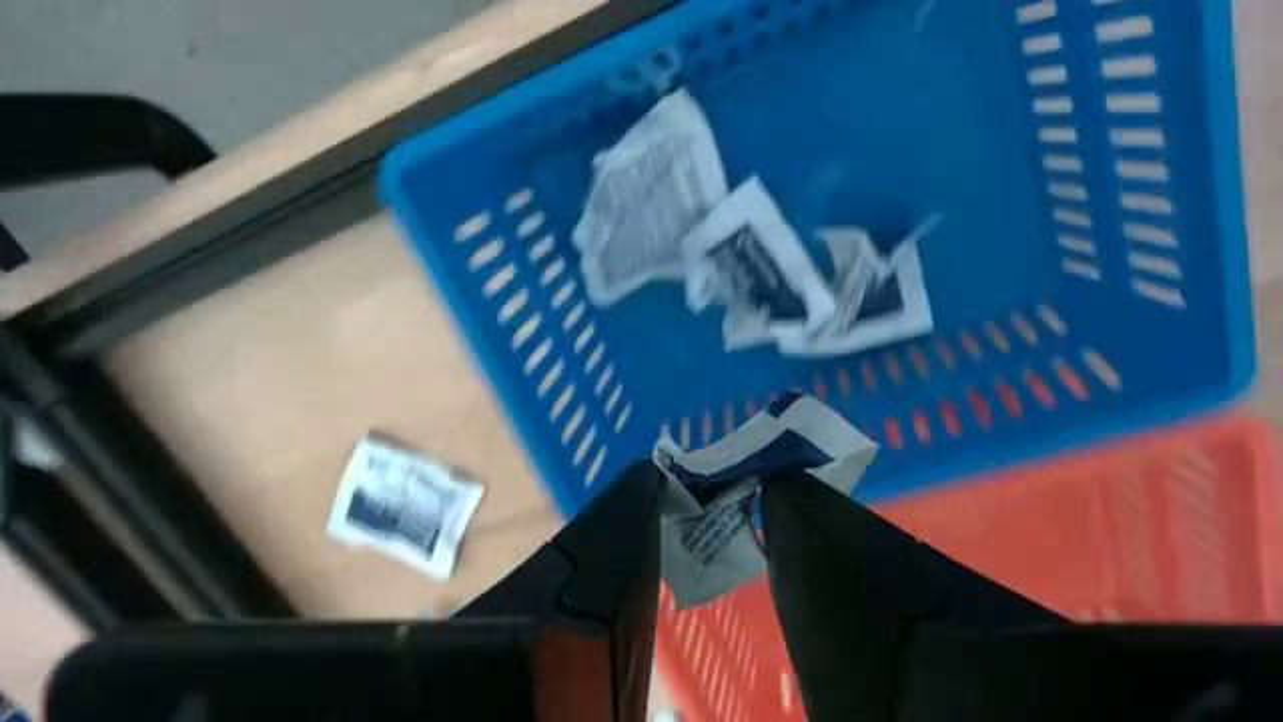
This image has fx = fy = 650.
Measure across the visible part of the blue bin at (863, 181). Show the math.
Real size ~ 15.6 cm
Edge pixels: (428, 269), (1243, 226)
Apparent size = sqrt((1243 - 428)**2 + (269 - 226)**2) = 816 px
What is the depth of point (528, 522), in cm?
23.4
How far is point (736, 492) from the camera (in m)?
0.106
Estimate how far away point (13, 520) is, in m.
0.232
